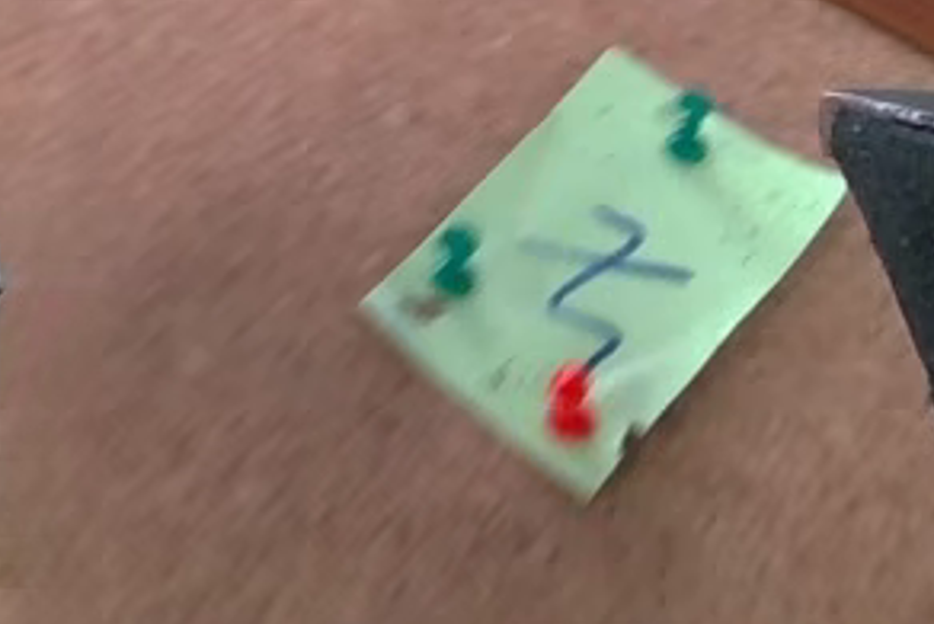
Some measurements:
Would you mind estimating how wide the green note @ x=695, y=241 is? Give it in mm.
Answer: 51 millimetres.
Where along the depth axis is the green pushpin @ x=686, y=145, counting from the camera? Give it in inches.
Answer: 9.5 inches.
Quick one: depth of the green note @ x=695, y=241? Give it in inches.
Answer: 9.1 inches.
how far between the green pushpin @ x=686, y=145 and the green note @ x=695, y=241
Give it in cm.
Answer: 2.0 centimetres.
